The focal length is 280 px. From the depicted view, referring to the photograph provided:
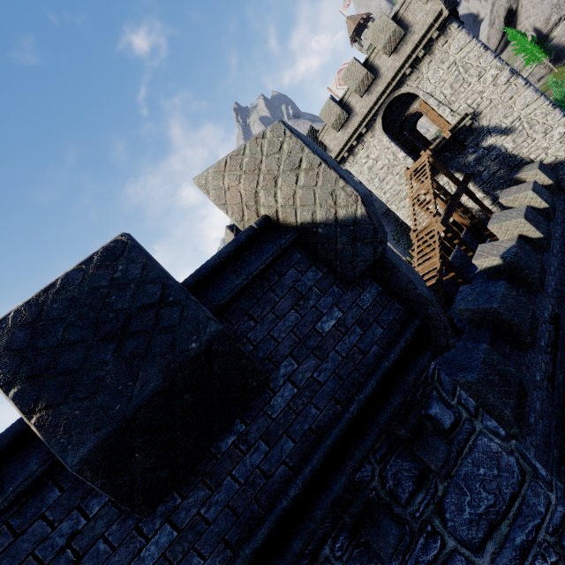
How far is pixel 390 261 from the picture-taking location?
3.20m

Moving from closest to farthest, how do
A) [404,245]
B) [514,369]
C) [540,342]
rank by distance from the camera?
[514,369] < [540,342] < [404,245]

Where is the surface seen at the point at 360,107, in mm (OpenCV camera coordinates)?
(5419, -12154, 19594)

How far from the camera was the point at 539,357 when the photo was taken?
9.00 metres

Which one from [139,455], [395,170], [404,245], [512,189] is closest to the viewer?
[139,455]

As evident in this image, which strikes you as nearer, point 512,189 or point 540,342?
point 540,342

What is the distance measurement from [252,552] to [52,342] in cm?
230

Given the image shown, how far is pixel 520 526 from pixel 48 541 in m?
4.78

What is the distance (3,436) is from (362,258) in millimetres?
3559

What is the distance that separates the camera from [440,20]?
52.2 feet

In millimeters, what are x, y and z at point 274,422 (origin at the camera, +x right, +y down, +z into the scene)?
(-79, 1325, 2676)

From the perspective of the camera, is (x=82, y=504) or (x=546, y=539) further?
(x=546, y=539)

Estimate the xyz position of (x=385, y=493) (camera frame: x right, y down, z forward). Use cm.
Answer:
(114, 233, 312)

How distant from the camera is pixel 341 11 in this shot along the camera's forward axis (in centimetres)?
7744

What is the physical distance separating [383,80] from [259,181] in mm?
20411

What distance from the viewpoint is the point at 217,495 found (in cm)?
243

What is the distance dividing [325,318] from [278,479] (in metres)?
1.56

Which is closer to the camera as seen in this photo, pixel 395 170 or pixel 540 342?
pixel 540 342

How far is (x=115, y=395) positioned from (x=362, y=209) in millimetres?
2714

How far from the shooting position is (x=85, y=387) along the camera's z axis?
203 centimetres

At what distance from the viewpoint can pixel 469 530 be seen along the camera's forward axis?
318cm

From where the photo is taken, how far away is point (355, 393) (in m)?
2.89

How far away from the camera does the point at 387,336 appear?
3.13 m
